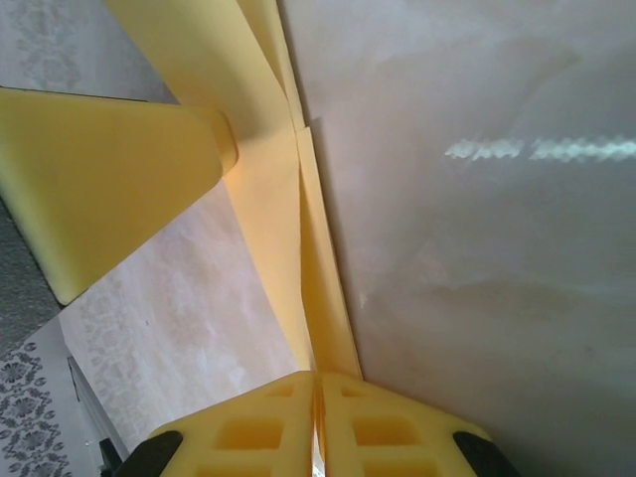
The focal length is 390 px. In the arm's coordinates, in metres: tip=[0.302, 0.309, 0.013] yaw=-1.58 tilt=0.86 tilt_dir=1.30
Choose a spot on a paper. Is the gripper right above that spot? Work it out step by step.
Paper: at (277, 248)
Spot straight below the gripper: (332, 384)
Error right in the picture ≈ -0.017 m
Error up in the picture ≈ 0.032 m
Picture right, in the arm's axes = (cos(yaw), sin(yaw)) = (cos(-1.58), sin(-1.58)) = (-0.009, -1.000)
Picture up, in the arm's axes = (-sin(yaw), cos(yaw)) = (1.000, -0.009)
Move = error right · picture right + error up · picture up = -0.017 · (-0.009, -1.000) + 0.032 · (1.000, -0.009) = (0.032, 0.017) m
New position = tip + move = (0.302, 0.309) + (0.032, 0.017) = (0.334, 0.326) m
Length of the move = √(0.032² + 0.017²) = 0.036 m
Lined up (within 0.02 m)? 0.036 ≥ 0.02, so no
